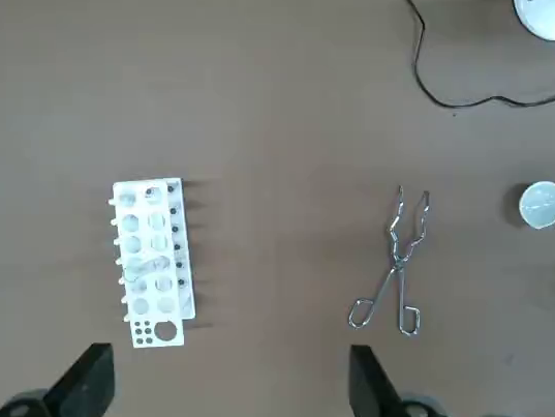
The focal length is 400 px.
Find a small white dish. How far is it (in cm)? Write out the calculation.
Position in the image: (542, 203)
Edge pixels: (532, 184), (552, 224)
Apparent span = √((552 - 532)² + (224 - 184)²) = 45 px
Real span ≈ 6.7 cm
Distance = focal length · real span / apparent span = 400 · 6.7 / 45 = 59.6 cm
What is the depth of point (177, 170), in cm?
60.0
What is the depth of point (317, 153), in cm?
59.2
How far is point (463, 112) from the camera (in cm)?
57.9
